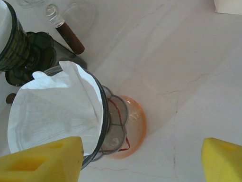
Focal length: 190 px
Query: does the gripper need to shift right to line up with the orange-based dripper near x=124, y=129
Result: no
Query: Which of the green dripper near x=8, y=42 and the brown handle near x=70, y=38 has the smaller distance to the fingertips? Answer in a sentence.
Result: Relative to the fingertips, the closer of the green dripper near x=8, y=42 and the brown handle near x=70, y=38 is the green dripper.
Query: How far past the fingertips, in the pointing direction, is the orange-based dripper near x=124, y=129? Answer in inches. Answer in a sentence.
Result: The forward offset of the orange-based dripper near x=124, y=129 from the gripper's fingertips along the gripper's axis is 4.3 inches.
